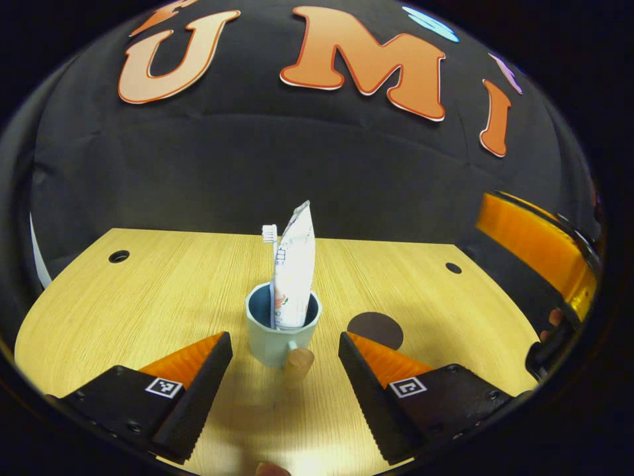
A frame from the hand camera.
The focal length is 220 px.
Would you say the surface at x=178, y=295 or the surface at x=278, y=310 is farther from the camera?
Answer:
surface at x=178, y=295
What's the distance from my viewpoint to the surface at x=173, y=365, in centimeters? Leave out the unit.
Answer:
7.4
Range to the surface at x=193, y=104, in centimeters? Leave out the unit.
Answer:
29.0
